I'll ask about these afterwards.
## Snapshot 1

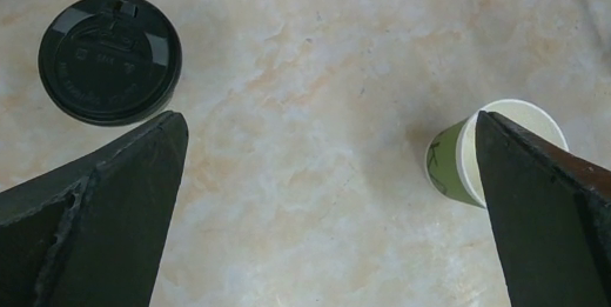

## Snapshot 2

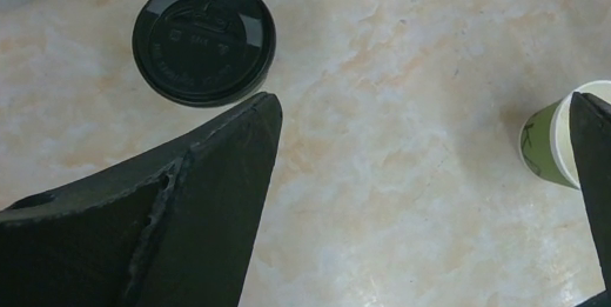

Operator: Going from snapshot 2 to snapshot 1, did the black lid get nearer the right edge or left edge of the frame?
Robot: left edge
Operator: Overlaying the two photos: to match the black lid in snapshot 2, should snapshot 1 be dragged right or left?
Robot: right
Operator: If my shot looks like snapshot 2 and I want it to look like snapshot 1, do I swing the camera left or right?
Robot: right
